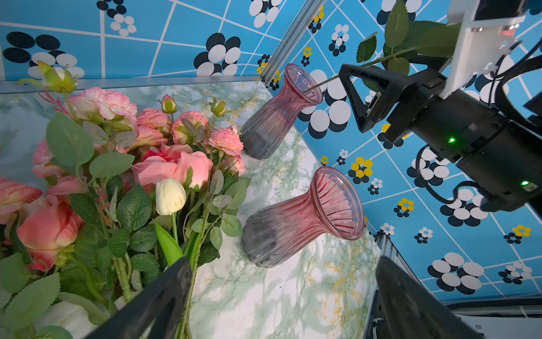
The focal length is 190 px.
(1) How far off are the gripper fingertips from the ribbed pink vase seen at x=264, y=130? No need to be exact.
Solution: Looks like 37 cm.
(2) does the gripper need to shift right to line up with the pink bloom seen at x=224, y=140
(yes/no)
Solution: No.
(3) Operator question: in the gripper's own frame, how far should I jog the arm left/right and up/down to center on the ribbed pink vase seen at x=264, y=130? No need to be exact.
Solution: The gripper should go 4 cm left and 6 cm down.
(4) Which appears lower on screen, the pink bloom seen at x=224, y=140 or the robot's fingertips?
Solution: The robot's fingertips are lower in the camera image.
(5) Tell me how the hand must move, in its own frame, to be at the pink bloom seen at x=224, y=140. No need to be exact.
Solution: The hand-frame displacement from the fingertips to the pink bloom seen at x=224, y=140 is 10 cm left, 4 cm down and 26 cm forward.
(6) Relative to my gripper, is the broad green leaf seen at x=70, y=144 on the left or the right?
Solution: From what I can see, left.
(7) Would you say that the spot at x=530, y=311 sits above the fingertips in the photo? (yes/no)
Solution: No.
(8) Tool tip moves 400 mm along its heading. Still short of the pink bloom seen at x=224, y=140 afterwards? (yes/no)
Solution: No.
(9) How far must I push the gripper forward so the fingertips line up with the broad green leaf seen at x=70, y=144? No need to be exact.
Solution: 13 cm or so.
